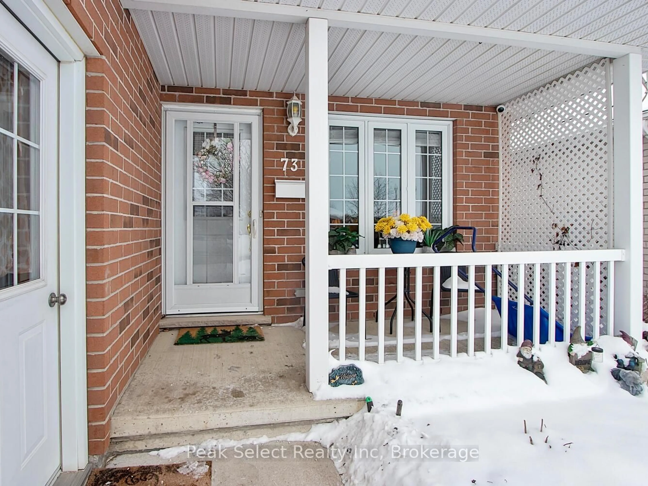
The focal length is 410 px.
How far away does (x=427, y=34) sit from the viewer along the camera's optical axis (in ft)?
8.90

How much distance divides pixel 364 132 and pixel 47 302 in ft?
11.2

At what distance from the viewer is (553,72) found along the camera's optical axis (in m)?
3.57

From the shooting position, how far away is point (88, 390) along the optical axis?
2.03 meters

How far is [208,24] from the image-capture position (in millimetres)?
2721

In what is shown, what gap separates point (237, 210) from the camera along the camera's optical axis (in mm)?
4197

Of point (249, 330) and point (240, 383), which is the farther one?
point (249, 330)

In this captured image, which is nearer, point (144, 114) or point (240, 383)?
point (240, 383)

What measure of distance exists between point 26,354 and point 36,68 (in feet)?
3.86

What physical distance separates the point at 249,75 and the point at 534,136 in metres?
2.88

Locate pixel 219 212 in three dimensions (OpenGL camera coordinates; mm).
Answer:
(-1072, 312, -4189)

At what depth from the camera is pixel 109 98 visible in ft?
7.04

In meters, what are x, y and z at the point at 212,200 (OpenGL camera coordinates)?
(-1.14, 0.44, -4.17)

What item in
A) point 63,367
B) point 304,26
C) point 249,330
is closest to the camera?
point 63,367

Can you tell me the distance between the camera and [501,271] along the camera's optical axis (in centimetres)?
355

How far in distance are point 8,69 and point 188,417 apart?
1.82 meters

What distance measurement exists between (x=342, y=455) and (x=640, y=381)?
2.08 metres

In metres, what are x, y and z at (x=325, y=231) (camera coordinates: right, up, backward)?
(0.01, 0.07, -2.54)

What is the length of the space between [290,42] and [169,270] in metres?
2.43

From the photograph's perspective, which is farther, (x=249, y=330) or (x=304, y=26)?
(x=249, y=330)

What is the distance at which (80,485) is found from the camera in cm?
189

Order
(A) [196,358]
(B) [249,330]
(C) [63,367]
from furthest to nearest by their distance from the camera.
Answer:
(B) [249,330] > (A) [196,358] > (C) [63,367]

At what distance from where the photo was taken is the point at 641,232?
3096 millimetres
